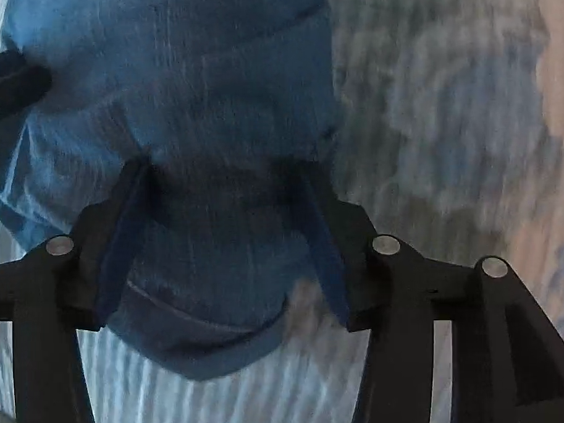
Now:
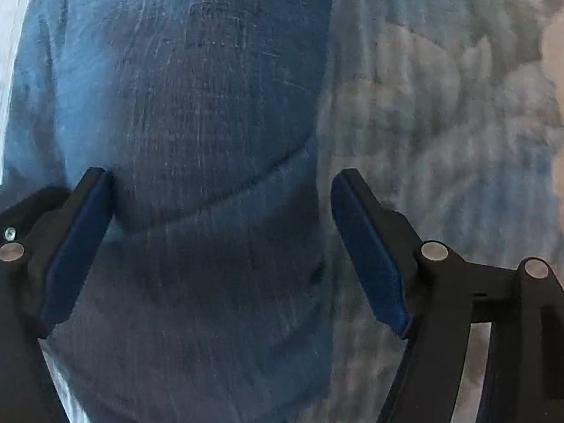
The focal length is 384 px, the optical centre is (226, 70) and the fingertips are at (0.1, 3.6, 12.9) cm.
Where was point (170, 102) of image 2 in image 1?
out of view
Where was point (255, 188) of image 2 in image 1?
[285, 31]
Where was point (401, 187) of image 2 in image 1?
[399, 61]
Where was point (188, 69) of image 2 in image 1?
out of view
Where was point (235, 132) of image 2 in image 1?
out of view
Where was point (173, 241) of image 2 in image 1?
[208, 72]
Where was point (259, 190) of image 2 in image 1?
[288, 33]
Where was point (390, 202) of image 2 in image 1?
[389, 76]
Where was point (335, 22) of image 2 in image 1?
out of view
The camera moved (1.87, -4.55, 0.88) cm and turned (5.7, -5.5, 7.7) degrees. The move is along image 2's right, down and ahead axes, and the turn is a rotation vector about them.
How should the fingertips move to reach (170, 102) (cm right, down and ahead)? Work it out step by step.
Match in image 1: out of view, so can't triangulate
Estimated depth ≈ 11.6 cm
Right of the camera = (x - centre x) × depth / focal length = (170 - 226) × 11.6 / 384 = -1.7 cm
Down from the camera = (y - centre y) × depth / focal length = (102 - 70) × 11.6 / 384 = 1.0 cm
Offset = (right, down, depth) - fingertips = (-1.7, 1.0, 11.6) - (0.1, 3.6, 12.9) = (-1.8, -2.6, -1.3) cm
Would the fingertips close on that exact spot? no
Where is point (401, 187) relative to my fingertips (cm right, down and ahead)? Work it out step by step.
Match in image 1: (399, 61)
Lens distortion: too large to triangulate
Estimated depth ≈ 13.5 cm
Right of the camera ≈ 6.9 cm
Down from the camera ≈ 4.6 cm
Offset = (right, down, depth) - fingertips = (6.9, 4.6, 13.5) - (0.1, 3.6, 12.9) = (6.8, 1.0, 0.6) cm
Would the fingertips close on that exact spot? no
